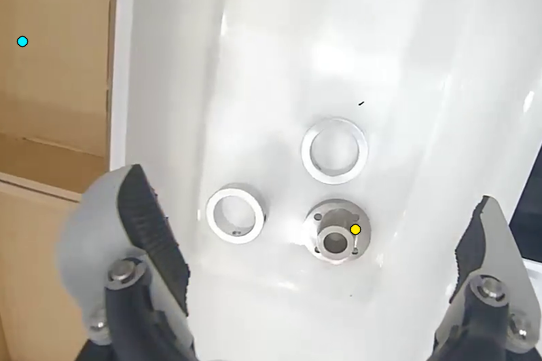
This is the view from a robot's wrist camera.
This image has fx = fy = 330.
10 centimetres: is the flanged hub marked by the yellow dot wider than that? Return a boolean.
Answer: False
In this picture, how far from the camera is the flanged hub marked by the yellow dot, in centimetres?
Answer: 25.4 centimetres.
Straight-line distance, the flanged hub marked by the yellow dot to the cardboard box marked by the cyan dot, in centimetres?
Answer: 31.9 centimetres.
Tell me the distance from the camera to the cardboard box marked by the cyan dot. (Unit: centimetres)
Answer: 26.0 centimetres.
